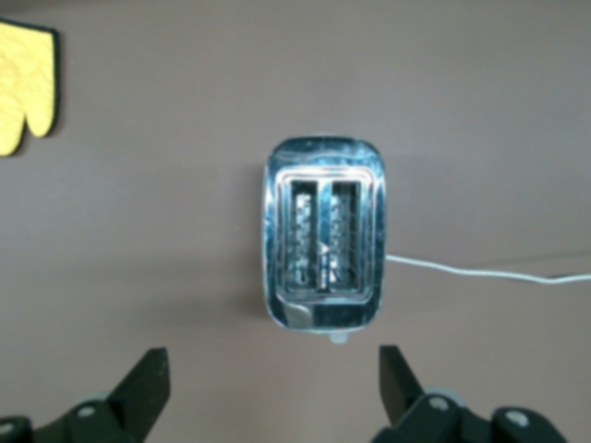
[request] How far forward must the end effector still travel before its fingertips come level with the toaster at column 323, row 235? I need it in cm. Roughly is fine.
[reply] 28
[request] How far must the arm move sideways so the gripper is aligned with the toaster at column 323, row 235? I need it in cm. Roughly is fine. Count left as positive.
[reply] -5
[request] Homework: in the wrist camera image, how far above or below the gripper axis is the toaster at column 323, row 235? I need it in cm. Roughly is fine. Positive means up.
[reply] +1
